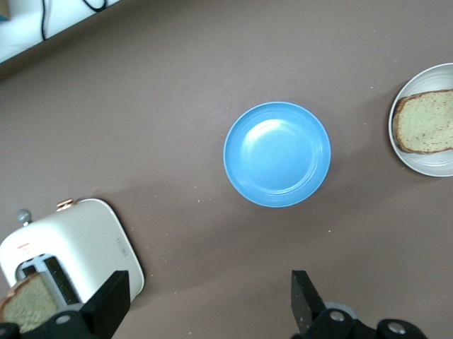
Q: Is the blue plate seen at (277, 145) narrow enough to fit between fingers that open to 0.083 m? Reply YES or NO.
A: NO
Q: For reaching the blue plate seen at (277, 145), does the toaster seen at (76, 245) go up or down in the picture?
A: Up
Q: For moving the toaster seen at (76, 245) to the bread slice seen at (423, 114), state the direction in the image: up or down.
A: Up
